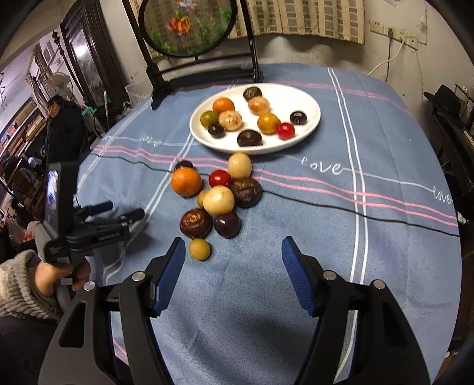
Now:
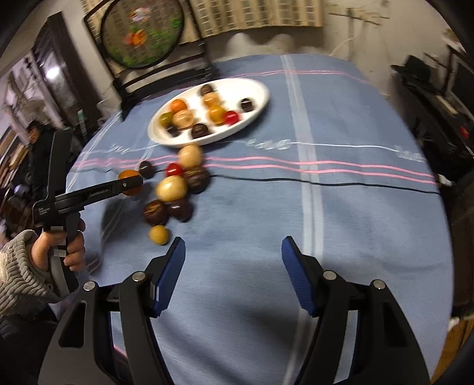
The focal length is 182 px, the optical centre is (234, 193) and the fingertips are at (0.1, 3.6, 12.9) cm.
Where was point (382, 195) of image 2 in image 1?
[419, 235]
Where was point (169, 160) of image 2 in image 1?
[210, 163]
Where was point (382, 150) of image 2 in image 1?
[422, 189]
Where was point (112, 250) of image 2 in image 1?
[138, 255]
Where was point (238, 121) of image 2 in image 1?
[294, 136]
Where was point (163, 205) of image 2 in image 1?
[206, 216]
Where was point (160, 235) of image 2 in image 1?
[201, 251]
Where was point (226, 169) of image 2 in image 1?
[278, 187]
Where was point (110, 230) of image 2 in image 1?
[137, 232]
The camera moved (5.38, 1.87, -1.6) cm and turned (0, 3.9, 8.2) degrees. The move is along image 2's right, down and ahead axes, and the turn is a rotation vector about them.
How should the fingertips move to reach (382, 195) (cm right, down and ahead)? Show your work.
In image 1: (419, 235)
Lens distortion: too large to triangulate
Depth by eye ~ 17.4 cm
Right of the camera ~ 18.7 cm
Down from the camera ~ 0.2 cm
From the fingertips = (right, down, depth) - fingertips = (18.7, 0.2, 17.4) - (0.1, 3.6, 12.9) = (18.6, -3.4, 4.5) cm
If I closed now, would that point be between the fingertips? no
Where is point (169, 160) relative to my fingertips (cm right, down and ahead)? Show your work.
In image 1: (210, 163)
Lens distortion: too large to triangulate
Depth by eye ~ 31.7 cm
Right of the camera ~ -12.1 cm
Down from the camera ~ -6.1 cm
From the fingertips = (right, down, depth) - fingertips = (-12.1, -6.1, 31.7) - (0.1, 3.6, 12.9) = (-12.2, -9.7, 18.8) cm
If I closed now, would that point be between the fingertips? no
